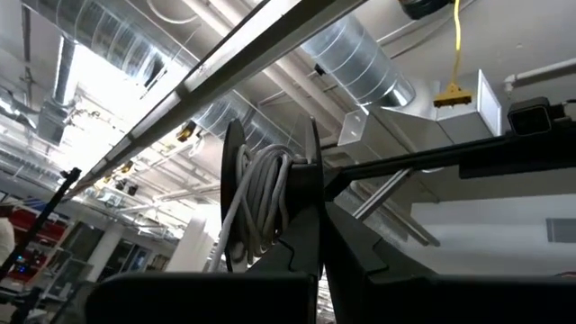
How far apart are point column 153, row 32 and point column 403, row 217 in real space, point to point (m)? A rough figure will do.
Answer: 3.0
How far apart are point column 135, row 58 and point column 412, row 111 in real space, point to point (m)? A rough figure will do.
Answer: 2.1
How far apart are point column 437, row 193 and point column 229, row 74 in real space, point to point (m)? A rough figure will do.
Answer: 2.9
